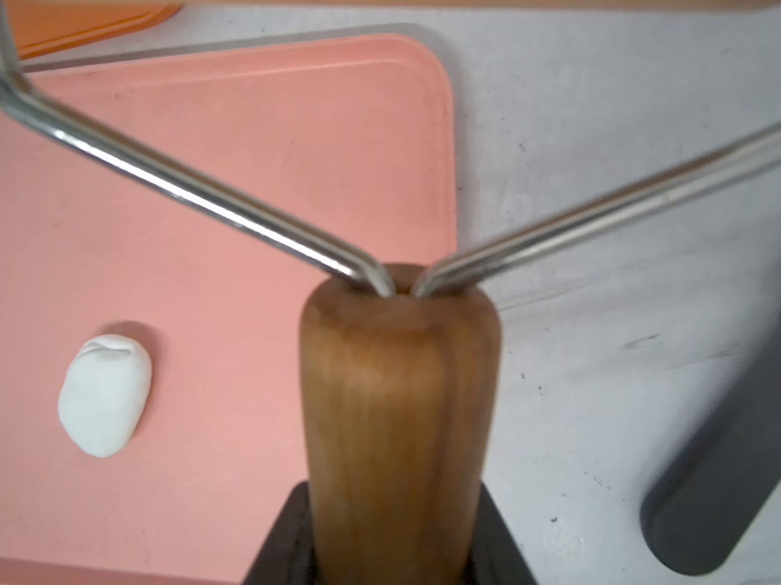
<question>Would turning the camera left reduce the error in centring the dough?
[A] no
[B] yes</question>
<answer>B</answer>
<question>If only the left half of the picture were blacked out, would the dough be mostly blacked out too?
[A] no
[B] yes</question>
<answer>B</answer>
